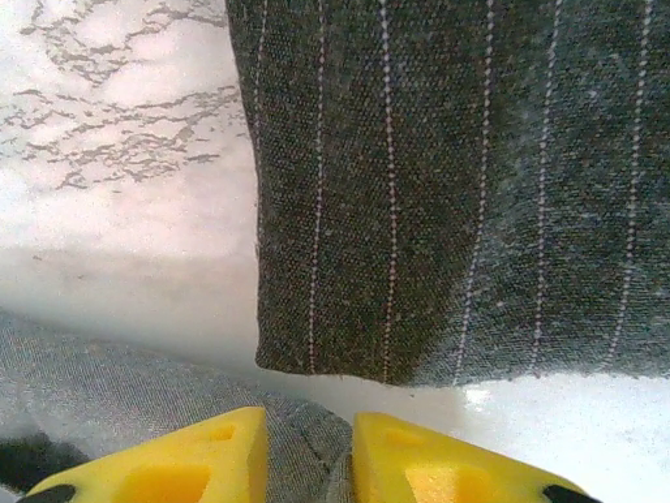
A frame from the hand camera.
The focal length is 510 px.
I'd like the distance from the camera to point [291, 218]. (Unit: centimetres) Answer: 7.5 cm
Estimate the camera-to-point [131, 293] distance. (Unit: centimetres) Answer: 12.3 cm
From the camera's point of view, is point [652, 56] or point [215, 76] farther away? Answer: point [215, 76]
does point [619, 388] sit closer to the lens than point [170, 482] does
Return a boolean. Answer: false
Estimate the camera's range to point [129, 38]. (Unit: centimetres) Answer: 9.8 cm
